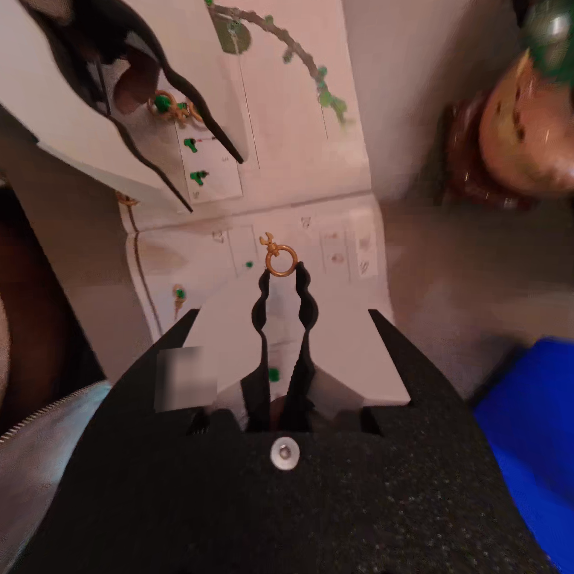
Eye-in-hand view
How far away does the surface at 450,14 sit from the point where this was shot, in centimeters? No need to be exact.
Its depth is about 17 cm.

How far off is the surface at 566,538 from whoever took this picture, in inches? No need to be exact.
It's roughly 4 in from the lens.

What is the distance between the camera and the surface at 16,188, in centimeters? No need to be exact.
The depth is 16 cm.

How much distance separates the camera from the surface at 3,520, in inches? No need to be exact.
The camera is 8 in from the surface at 3,520.

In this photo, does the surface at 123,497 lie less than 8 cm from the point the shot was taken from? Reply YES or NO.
YES

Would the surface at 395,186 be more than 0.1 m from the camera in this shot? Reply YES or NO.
YES

